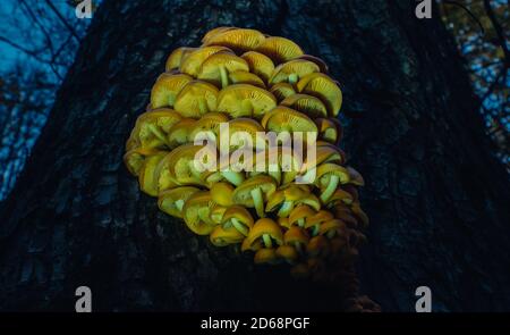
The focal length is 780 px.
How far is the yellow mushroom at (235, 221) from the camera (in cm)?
65.0
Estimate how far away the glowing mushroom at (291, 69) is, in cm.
69.6
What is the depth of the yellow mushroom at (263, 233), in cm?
64.4
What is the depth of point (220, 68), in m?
0.685
